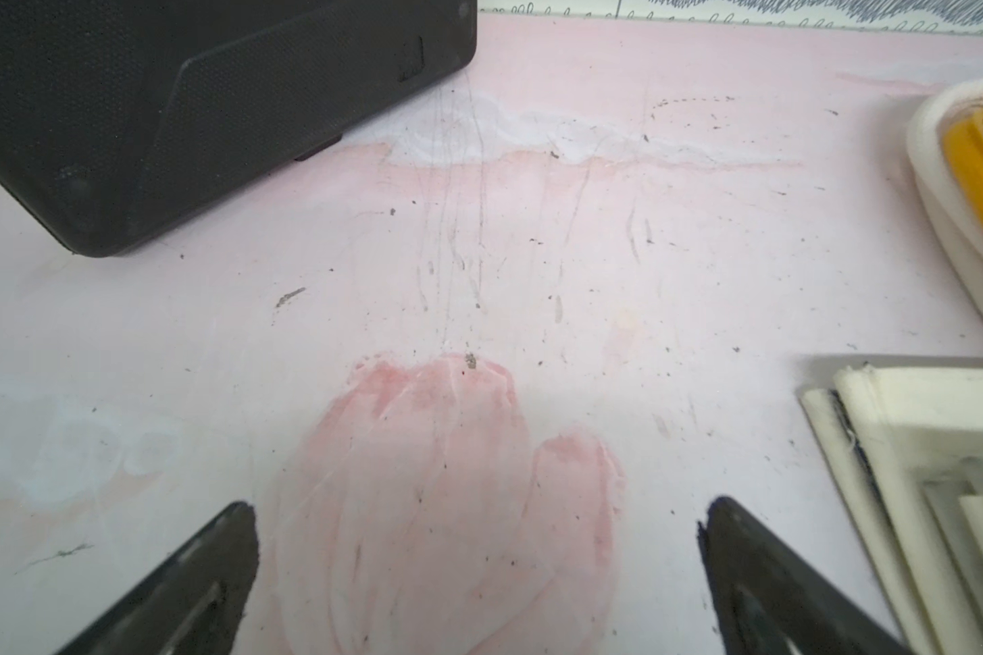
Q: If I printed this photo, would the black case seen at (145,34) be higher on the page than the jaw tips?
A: Yes.
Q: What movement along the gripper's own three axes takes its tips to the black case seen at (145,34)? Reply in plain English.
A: 0.116m left, 0.085m up and 0.112m forward to reach the black case.
